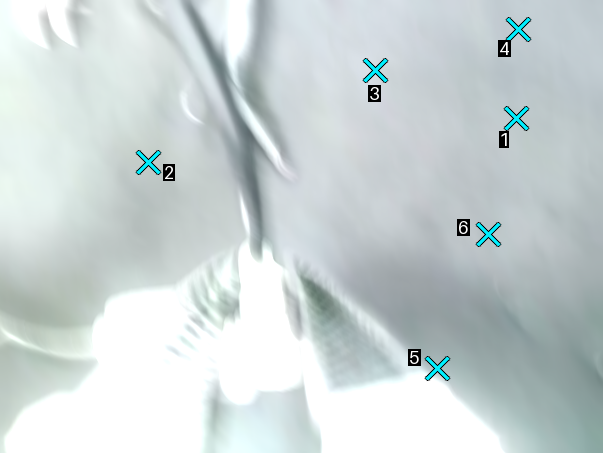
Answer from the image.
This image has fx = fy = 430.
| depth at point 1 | 163mm. |
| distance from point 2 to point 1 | 147mm. |
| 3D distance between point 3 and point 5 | 117mm. |
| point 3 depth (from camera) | 171mm. |
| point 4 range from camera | 166mm. |
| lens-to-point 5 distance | 159mm. |
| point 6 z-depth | 161mm. |
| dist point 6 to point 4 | 81mm. |
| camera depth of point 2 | 180mm. |
